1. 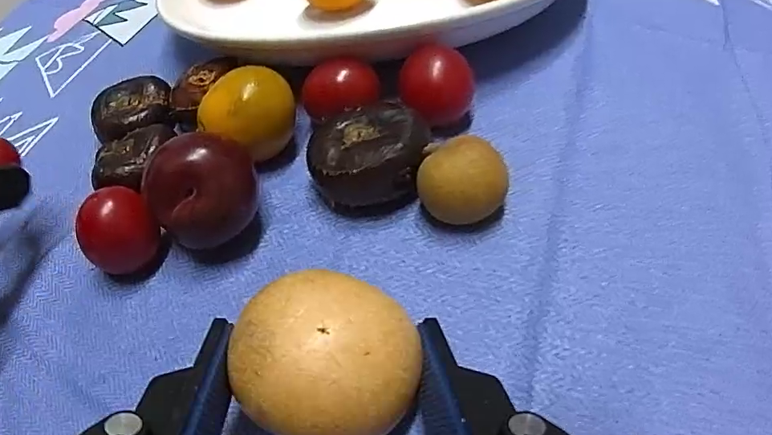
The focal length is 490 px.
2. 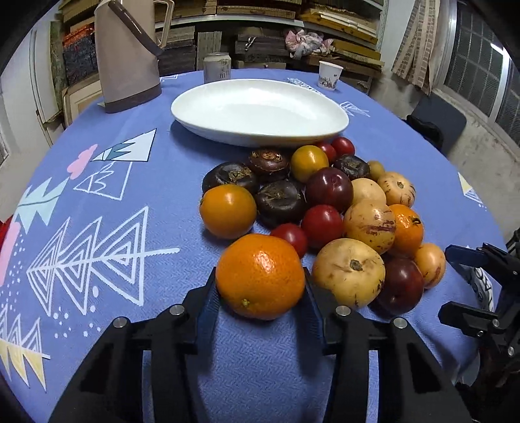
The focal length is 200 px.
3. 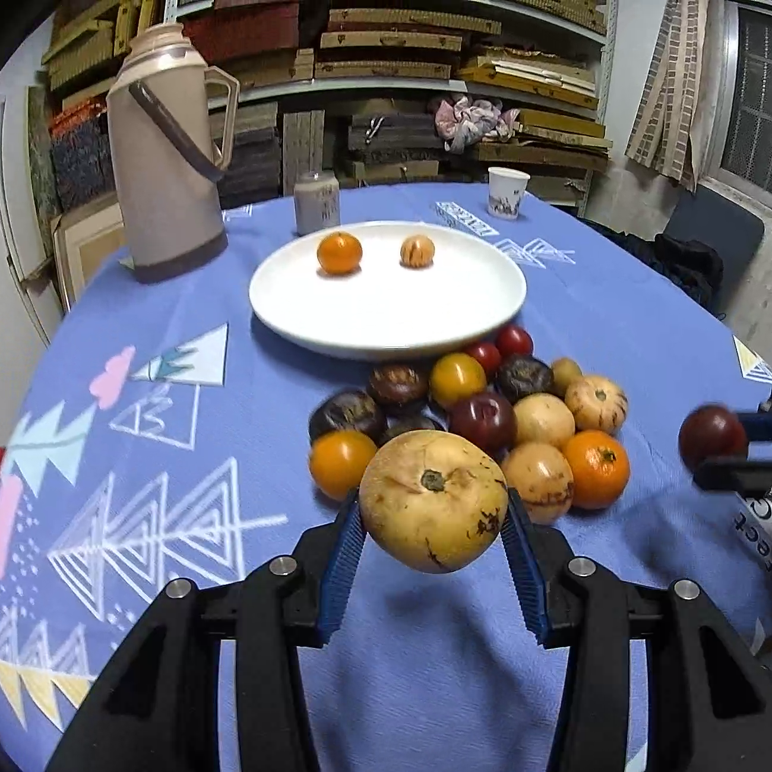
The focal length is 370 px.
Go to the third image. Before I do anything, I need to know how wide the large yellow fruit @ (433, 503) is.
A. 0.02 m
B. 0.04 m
B. 0.04 m
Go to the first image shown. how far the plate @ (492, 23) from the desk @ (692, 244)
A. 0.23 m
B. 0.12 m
B. 0.12 m
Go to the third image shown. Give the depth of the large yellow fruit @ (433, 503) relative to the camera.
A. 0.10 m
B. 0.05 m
A. 0.10 m
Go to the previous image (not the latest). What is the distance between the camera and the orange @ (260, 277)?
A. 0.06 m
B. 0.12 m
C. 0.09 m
C. 0.09 m
